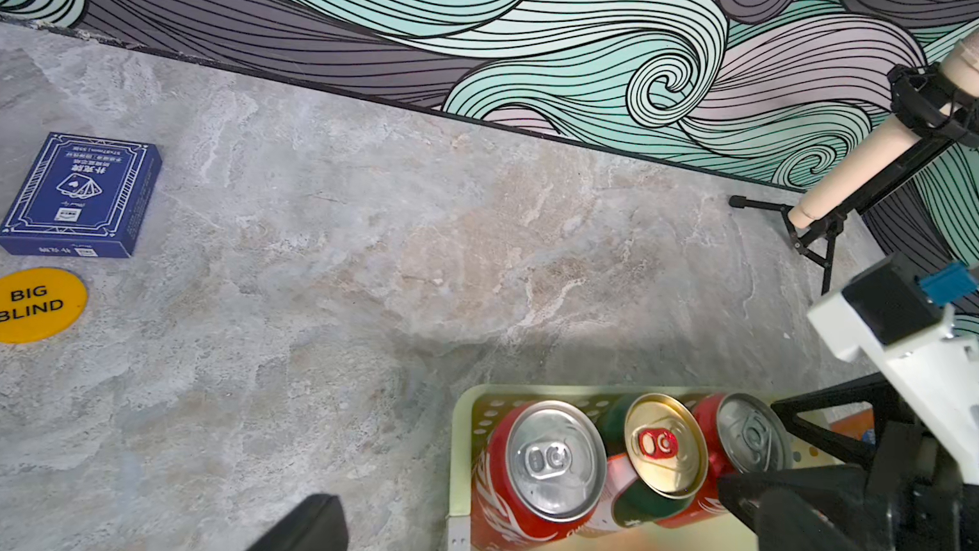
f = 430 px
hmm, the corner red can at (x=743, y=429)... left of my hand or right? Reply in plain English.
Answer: The lateral correction needed for the corner red can at (x=743, y=429) is to the right.
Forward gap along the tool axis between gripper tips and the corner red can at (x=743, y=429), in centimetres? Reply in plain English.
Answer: The forward distance from the fingertips along the approach axis to the corner red can at (x=743, y=429) is 13.2 cm.
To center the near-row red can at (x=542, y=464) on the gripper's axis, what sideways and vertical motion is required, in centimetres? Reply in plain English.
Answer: Aligning the claw with the near-row red can at (x=542, y=464) in the gripper frame takes 0.4 cm left and 8.7 cm down.
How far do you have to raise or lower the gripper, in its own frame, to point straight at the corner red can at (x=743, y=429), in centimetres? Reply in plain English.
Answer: The gripper's vertical error to the corner red can at (x=743, y=429), expressed in its own frame, is 11.2 cm down.
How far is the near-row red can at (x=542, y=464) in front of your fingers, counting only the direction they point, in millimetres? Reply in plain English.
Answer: Projected onto the approach axis, the distance from the fingertips to the near-row red can at (x=542, y=464) comes to 87 mm.
